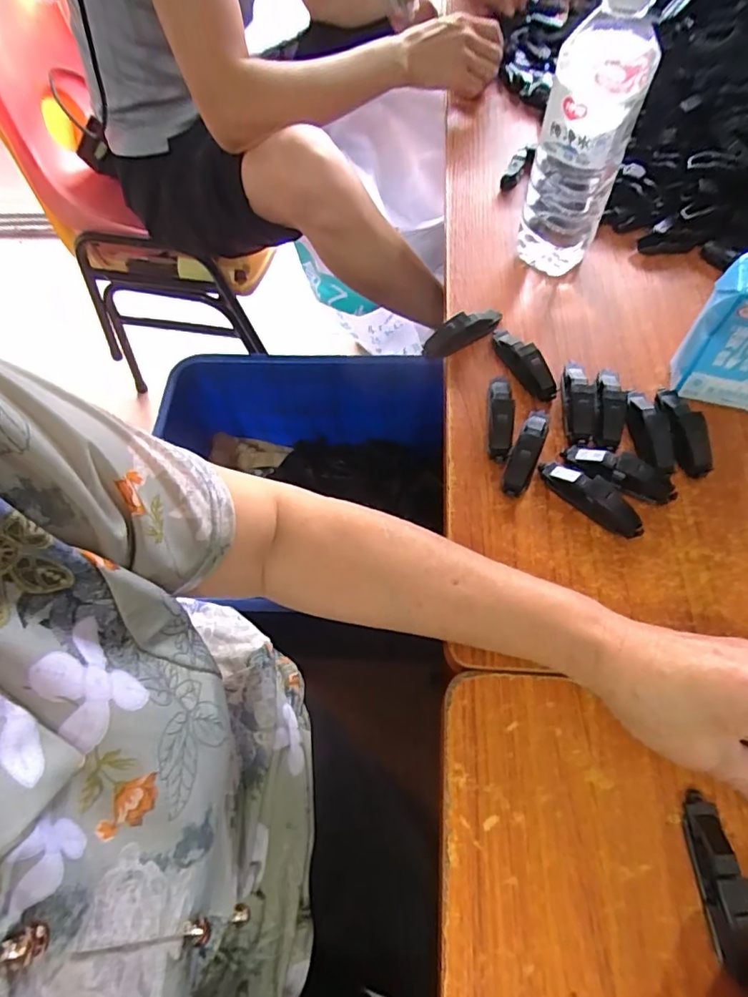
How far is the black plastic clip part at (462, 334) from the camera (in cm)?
46.1
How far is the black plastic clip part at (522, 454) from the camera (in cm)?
40.4
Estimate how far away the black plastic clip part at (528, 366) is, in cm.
44.4
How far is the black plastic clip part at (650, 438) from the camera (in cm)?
40.8
